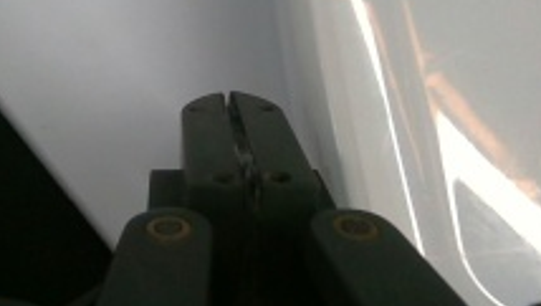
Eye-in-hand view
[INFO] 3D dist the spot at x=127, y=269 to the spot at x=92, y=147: 0.09 m.
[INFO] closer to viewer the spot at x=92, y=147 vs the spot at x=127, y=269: The spot at x=127, y=269.
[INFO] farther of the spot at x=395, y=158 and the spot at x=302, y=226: The spot at x=395, y=158.
